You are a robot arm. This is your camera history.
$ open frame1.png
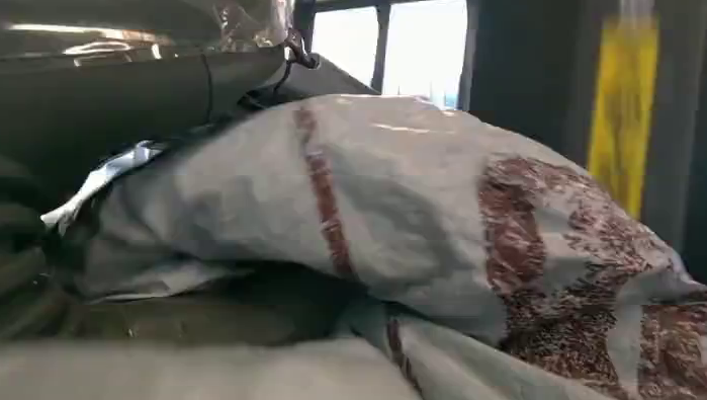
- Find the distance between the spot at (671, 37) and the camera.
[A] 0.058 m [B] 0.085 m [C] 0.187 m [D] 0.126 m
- C
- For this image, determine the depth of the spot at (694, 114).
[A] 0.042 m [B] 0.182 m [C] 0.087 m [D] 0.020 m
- B
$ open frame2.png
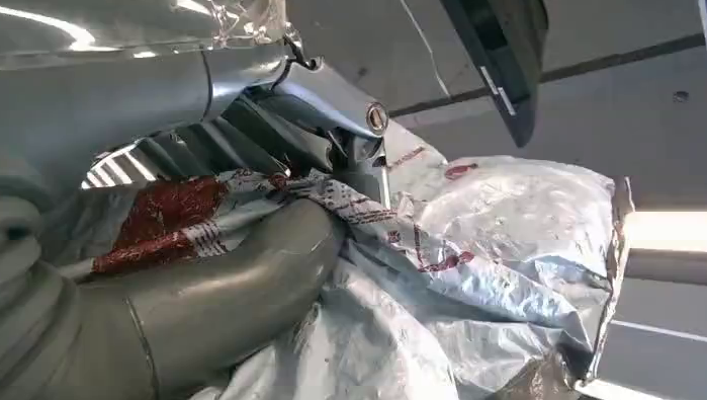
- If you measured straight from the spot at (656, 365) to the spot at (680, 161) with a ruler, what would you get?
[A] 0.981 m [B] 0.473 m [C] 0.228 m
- A
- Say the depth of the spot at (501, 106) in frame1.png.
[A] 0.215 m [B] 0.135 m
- A
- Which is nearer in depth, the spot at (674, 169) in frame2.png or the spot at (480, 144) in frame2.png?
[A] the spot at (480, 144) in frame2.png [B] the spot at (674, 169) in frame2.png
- B
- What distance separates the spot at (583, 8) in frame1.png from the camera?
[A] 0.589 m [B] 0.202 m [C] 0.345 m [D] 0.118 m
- B
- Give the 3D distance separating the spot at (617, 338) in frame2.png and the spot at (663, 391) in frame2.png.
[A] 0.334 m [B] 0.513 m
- A
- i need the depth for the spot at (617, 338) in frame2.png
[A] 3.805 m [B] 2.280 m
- B
